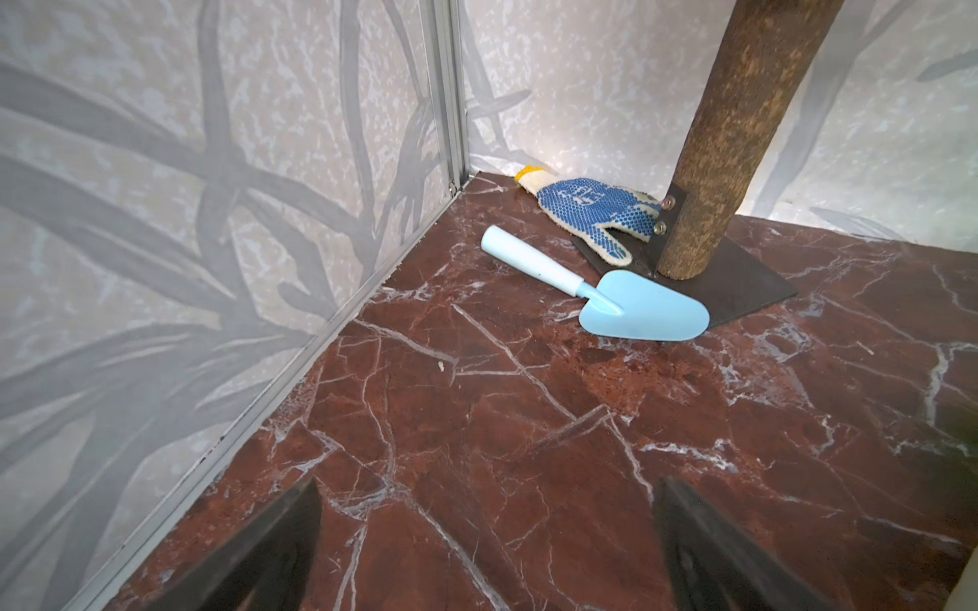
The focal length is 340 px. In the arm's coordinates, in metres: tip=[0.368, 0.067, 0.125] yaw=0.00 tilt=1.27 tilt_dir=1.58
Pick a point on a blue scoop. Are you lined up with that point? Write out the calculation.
Blue scoop: at (633, 308)
Where the gripper would land if lowered vertically: (494, 583)
Gap right in the picture ≈ 0.119 m
Gap up in the picture ≈ 0.170 m
Picture right, in the arm's axes = (cos(yaw), sin(yaw)) = (cos(0.00), sin(0.00)) = (1.000, 0.000)
Picture up, in the arm's axes = (-sin(yaw), cos(yaw)) = (0.000, 1.000)
Move = gap right × picture right + gap up × picture up = 0.119 × (1.000, 0.000) + 0.170 × (0.000, 1.000) = (0.119, 0.170) m
Target = tip + move = (0.368, 0.067) + (0.119, 0.170) = (0.487, 0.237) m
Length of the move = √(0.119² + 0.170²) = 0.208 m
Lined up (within 0.02 m)? 0.208 ≥ 0.02, so no
